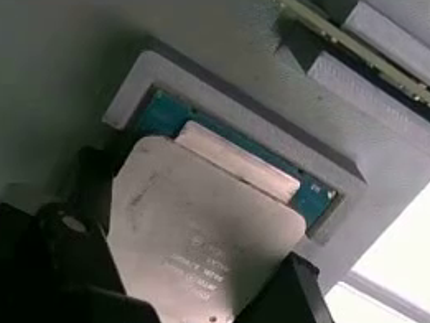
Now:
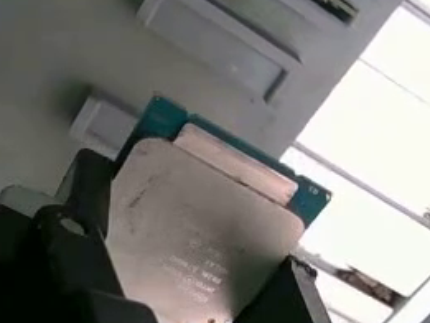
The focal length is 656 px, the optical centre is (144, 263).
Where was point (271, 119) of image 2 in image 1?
[310, 249]
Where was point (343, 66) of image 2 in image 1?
[422, 177]
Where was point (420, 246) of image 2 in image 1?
out of view
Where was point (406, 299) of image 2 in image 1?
out of view
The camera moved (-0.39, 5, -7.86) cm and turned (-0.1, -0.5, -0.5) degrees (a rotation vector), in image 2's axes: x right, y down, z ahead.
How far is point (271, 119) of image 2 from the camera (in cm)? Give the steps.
Match in image 1: (310, 249)
Lens distortion: small
Corrected for the turn = (310, 249) rotated by (0.1, 0.5, 0.5) degrees = (316, 249)
Disparity in y = 249 − 119 = 130 px
Pixels from centre = 249 − 263 = -14 px
Depth = (focal length × move down − pixels from centre × move ahead) ÷ disparity = (656 × 5 − (-14) × (-7.86)) ÷ 130 = (3280 − 110.04) ÷ 130 = 3169.96 ÷ 130 = 24.4 cm
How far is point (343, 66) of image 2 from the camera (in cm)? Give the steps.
Match in image 1: (422, 177)
Lens distortion: small
Corrected for the turn = (422, 177) rotated by (0.1, 0.5, 0.5) degrees = (430, 178)
Disparity in y = 178 − 66 = 112 px
Pixels from centre = 178 − 263 = -85 px
Depth = (focal length × move down − pixels from centre × move ahead) ÷ disparity = (656 × 5 − (-85) × (-7.86)) ÷ 112 = (3280 − 668.1) ÷ 112 = 2611.9 ÷ 112 = 23.3 cm
